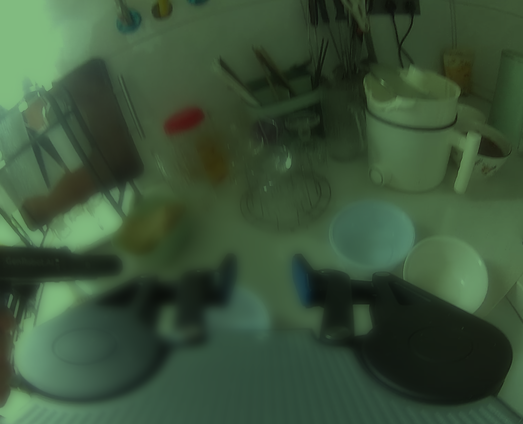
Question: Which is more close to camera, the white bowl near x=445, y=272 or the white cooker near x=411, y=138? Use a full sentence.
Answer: Of the white bowl near x=445, y=272 and the white cooker near x=411, y=138, the camera is closer to the white bowl.

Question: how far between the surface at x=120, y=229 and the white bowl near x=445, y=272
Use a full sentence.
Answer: Between the surface at x=120, y=229 and the white bowl near x=445, y=272, the distance is 21.7 inches.

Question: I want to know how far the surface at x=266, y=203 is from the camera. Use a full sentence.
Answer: The picture puts the surface at x=266, y=203 at a depth of 14.9 inches.

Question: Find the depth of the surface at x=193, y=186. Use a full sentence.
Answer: The surface at x=193, y=186 has a depth from the camera of 19.0 inches.

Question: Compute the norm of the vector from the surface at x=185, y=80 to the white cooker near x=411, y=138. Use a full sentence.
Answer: Measured in 3D, the distance from the surface at x=185, y=80 to the white cooker near x=411, y=138 is 18.3 inches.

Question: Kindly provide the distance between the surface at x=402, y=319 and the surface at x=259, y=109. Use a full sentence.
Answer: The surface at x=402, y=319 and the surface at x=259, y=109 are 19.0 inches apart.

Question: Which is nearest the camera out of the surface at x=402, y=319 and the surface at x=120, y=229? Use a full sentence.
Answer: Between the surface at x=402, y=319 and the surface at x=120, y=229, the one that comes first in depth is the surface at x=402, y=319.

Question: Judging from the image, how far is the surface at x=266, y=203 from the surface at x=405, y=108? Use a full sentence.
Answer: The straight-line distance between the surface at x=266, y=203 and the surface at x=405, y=108 is 9.9 inches.

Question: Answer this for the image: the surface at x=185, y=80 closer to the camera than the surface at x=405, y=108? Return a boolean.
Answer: false

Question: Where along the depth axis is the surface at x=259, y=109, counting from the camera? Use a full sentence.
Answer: Along the camera's viewing axis, the surface at x=259, y=109 is 18.8 inches out.

